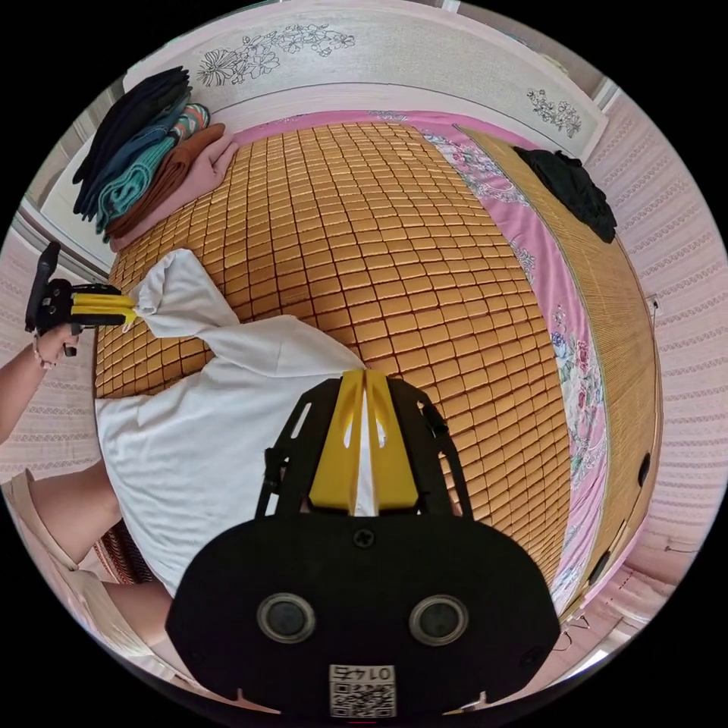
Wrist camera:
The straight-line distance between the surface at x=425, y=310 and the surface at x=199, y=497 is 39.5 centimetres.
The straight-line distance between the surface at x=229, y=260 and the surface at x=314, y=230 is 13.3 centimetres.
The straight-line distance between the surface at x=406, y=223 and the surface at x=355, y=230 is 8.2 centimetres.
The distance from the camera to the surface at x=199, y=497 is 20.6 centimetres.
